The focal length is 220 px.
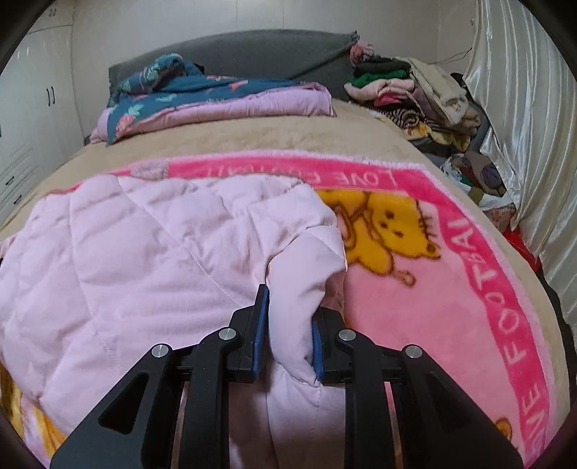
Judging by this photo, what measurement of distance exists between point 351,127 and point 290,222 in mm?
761

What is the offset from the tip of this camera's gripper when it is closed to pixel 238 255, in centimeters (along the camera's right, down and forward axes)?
(-3.2, -2.4, 0.6)

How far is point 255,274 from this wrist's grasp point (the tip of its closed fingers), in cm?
2.5

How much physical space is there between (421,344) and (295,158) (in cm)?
41.0

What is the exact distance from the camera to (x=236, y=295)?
12.5 cm

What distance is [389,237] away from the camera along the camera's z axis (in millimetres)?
272

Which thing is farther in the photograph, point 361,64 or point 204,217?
point 361,64

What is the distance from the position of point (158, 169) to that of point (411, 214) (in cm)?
39.6

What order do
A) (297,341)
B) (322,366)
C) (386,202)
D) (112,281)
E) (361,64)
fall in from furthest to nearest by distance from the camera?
(361,64) → (386,202) → (112,281) → (297,341) → (322,366)

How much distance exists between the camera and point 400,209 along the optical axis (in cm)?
30.0

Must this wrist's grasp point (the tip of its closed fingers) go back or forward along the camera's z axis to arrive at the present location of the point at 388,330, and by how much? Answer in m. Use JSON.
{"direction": "forward", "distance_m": 0.047}

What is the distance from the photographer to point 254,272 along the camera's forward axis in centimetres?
13.3

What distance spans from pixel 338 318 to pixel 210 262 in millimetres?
85

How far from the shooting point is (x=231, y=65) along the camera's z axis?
4.171ft

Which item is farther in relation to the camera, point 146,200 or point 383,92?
point 383,92

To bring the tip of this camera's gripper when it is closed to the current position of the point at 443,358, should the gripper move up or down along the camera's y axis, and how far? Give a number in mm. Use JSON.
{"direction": "down", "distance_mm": 77}

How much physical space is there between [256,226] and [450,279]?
238mm

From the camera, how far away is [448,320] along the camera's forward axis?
173mm

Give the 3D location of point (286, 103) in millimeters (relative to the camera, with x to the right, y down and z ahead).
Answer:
(-7, -591, 860)

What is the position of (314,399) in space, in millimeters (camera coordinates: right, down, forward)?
(10, 63, 68)

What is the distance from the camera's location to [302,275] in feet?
0.34

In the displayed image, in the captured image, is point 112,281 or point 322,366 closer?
point 322,366

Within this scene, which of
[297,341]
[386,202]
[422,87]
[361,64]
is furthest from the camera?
[361,64]

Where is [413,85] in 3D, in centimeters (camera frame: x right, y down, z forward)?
(79.0, -94.5, 98.0)

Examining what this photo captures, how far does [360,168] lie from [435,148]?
115.6 centimetres

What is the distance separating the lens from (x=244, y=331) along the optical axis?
7.6 centimetres

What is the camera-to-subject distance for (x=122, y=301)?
0.326 feet
